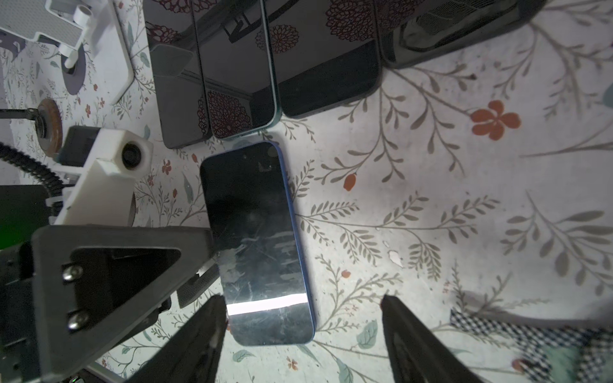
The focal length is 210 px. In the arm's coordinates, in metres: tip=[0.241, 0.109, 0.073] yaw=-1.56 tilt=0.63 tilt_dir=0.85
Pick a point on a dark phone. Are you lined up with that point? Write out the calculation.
Dark phone: at (424, 29)
Going straight down, the gripper lands at: (345, 257)
Error right in the image ~ 0.045 m
Error up in the image ~ 0.127 m
Image right, in the arm's axes = (cos(yaw), sin(yaw)) = (cos(-1.56), sin(-1.56)) = (0.011, -1.000)
Image up, in the arm's axes = (-sin(yaw), cos(yaw)) = (1.000, 0.011)
Move = error right * image right + error up * image up = 0.045 * (0.011, -1.000) + 0.127 * (1.000, 0.011) = (0.127, -0.044) m
New position = tip + move = (0.241, 0.109) + (0.127, -0.044) = (0.368, 0.065) m
Length of the move = sqrt(0.127**2 + (-0.044)**2) = 0.134 m
Lined up (within 0.02 m)? 0.134 >= 0.02, so no
